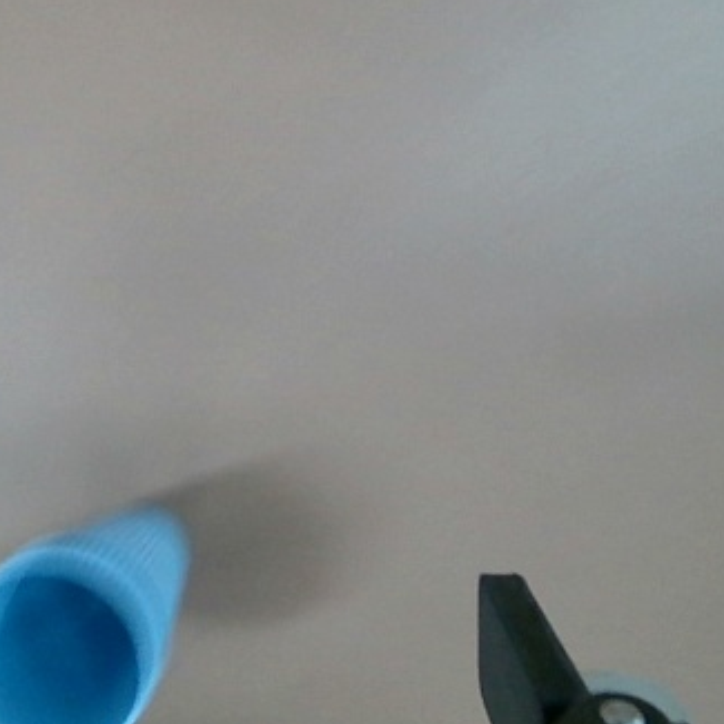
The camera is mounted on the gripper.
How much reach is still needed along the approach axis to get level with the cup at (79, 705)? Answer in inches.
7.8
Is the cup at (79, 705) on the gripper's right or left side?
left
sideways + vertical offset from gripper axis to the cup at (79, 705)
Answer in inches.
left by 3.0 and down by 5.9
